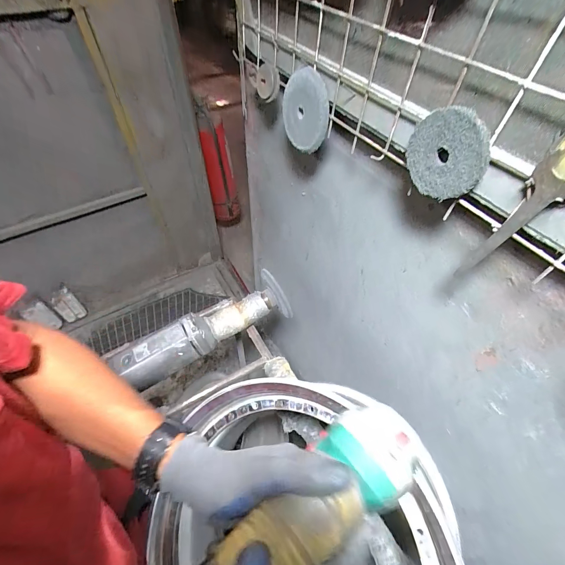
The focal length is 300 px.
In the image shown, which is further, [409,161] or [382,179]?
[382,179]

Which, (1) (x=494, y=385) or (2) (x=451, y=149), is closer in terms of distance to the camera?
(2) (x=451, y=149)

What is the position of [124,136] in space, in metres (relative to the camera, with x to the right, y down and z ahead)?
(-0.623, -0.577, 1.184)

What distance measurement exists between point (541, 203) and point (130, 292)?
1.695 meters

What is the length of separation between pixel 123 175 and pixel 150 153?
174 millimetres

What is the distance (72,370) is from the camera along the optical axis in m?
0.317

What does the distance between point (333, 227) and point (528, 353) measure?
1.416 ft

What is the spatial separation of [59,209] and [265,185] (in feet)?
2.581

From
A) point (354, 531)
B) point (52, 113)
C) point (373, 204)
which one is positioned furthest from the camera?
point (52, 113)

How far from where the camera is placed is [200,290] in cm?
162.2

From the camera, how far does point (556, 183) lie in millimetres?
248

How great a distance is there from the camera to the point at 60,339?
0.333 meters

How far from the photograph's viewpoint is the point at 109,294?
1553 millimetres

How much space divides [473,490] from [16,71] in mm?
1585

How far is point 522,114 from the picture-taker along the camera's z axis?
0.263 meters

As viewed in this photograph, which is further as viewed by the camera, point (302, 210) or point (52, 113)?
point (52, 113)

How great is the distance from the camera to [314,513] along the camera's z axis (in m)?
0.225

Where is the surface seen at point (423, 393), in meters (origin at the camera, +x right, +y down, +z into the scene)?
(0.287, 0.226, 0.610)

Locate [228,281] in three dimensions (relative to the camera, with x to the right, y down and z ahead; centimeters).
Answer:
(-29.8, -0.3, 166.7)

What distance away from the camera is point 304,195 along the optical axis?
67.7 centimetres

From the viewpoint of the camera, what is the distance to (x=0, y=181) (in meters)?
0.941

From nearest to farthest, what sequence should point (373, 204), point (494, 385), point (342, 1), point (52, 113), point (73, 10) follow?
point (342, 1), point (494, 385), point (373, 204), point (73, 10), point (52, 113)

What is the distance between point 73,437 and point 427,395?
58.8cm
